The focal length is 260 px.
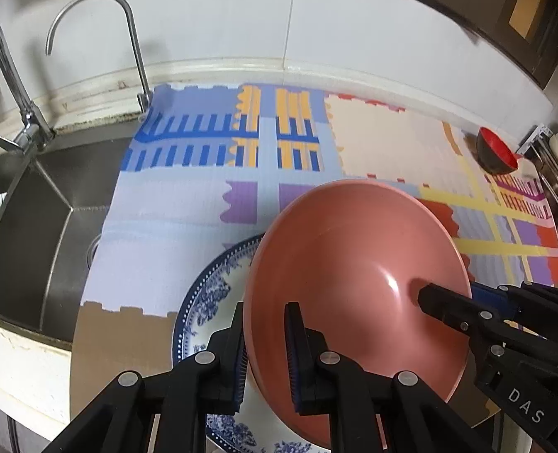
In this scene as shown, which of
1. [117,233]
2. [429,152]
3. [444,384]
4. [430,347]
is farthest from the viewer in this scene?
[429,152]

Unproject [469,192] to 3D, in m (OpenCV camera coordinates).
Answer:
(0.340, -0.068, 0.361)

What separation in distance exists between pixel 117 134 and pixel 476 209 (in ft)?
2.062

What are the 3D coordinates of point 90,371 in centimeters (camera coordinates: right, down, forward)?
(-18.3, 13.7, 16.6)

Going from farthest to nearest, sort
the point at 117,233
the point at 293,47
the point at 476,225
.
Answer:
the point at 293,47 > the point at 476,225 > the point at 117,233

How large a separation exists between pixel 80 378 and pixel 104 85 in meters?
0.491

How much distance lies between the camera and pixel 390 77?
404mm

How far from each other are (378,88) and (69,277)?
73.4cm

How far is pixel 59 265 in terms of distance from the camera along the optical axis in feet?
1.315

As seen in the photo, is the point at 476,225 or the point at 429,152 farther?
the point at 429,152

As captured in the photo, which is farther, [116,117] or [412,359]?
[116,117]

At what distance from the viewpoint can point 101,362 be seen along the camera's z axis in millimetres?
174

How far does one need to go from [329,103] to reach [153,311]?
0.414 m

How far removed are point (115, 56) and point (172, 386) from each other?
1.704ft

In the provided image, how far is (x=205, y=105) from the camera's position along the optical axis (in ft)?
1.227

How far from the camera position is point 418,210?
0.415ft

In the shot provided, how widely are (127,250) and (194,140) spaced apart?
0.178 meters

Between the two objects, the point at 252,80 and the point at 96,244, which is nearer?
the point at 252,80

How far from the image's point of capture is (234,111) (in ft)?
1.224

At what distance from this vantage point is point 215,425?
14.6 centimetres

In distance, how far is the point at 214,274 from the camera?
21.1 centimetres

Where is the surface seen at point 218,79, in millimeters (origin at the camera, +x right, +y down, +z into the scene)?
(-104, -266, 393)

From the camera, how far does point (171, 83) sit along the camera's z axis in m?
0.380
